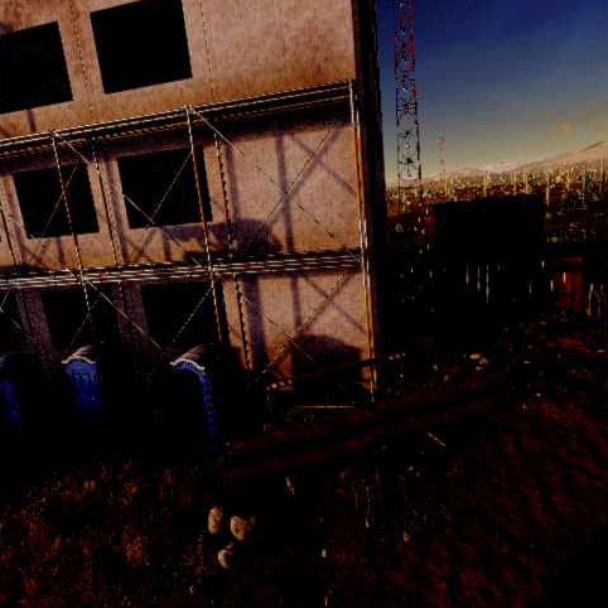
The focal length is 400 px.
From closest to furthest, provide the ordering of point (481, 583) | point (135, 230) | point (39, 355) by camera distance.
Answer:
1. point (481, 583)
2. point (135, 230)
3. point (39, 355)

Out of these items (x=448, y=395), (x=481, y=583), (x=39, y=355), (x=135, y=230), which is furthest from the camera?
(x=39, y=355)

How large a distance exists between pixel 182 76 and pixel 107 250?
9081mm

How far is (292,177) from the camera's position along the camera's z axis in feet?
37.1

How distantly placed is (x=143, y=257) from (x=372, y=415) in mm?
8673

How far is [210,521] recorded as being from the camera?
7657 millimetres

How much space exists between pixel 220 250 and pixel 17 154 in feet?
24.8

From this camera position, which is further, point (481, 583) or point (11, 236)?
point (11, 236)

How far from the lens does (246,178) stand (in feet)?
38.0

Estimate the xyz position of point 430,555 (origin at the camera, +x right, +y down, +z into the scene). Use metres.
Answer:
(2.04, 4.05, 6.64)

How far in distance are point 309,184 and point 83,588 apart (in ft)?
32.5

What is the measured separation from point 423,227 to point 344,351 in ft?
35.1

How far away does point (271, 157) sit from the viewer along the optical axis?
11288mm

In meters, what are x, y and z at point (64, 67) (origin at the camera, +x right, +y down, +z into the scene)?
(-9.79, -9.70, 16.23)

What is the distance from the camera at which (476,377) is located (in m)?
10.3

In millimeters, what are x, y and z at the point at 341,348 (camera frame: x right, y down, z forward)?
(1121, 1338, 12272)

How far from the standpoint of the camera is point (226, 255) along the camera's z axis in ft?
40.4

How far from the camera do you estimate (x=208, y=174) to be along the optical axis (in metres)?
11.8

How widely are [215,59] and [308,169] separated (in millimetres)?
3955

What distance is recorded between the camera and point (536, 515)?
7.21 m

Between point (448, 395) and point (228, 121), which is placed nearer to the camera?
point (448, 395)

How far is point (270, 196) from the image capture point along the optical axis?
38.0ft

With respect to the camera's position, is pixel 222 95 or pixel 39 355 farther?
pixel 39 355
